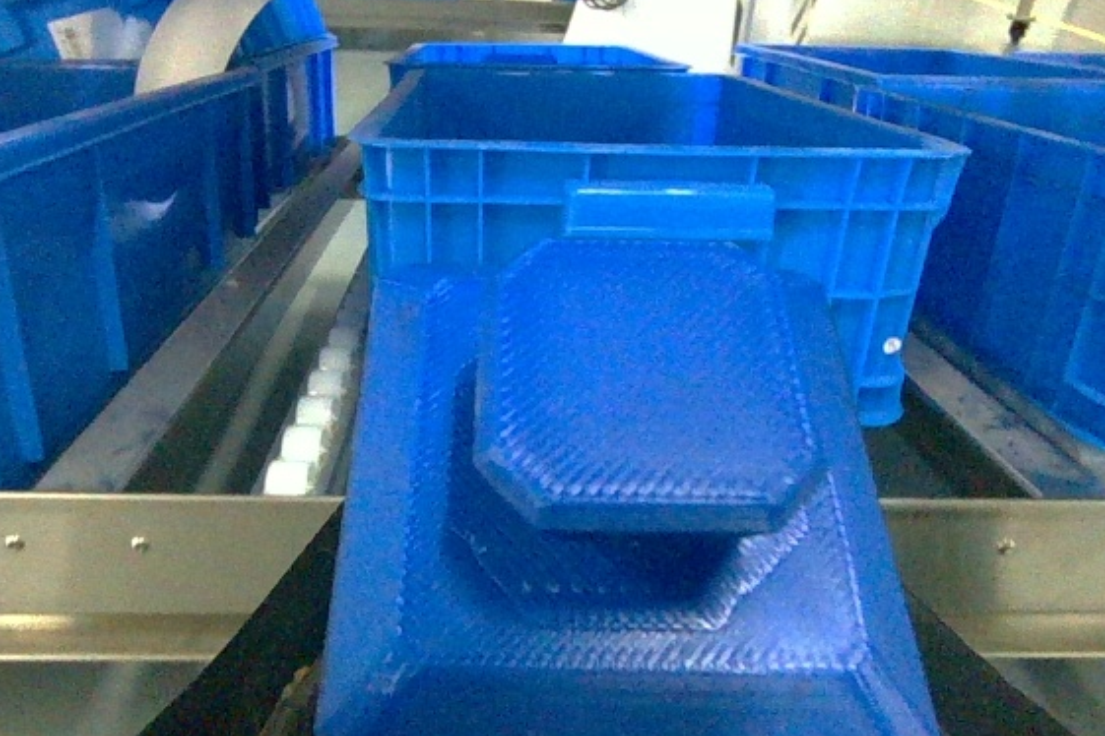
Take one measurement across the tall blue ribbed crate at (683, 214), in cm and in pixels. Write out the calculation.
True size ≈ 32.5 cm
Endpoints: (366, 118), (917, 285)
Size in the image = √((917 - 366)² + (285 - 118)²) = 576 px
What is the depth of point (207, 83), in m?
0.613
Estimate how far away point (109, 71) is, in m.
0.737
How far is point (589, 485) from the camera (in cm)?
5.7
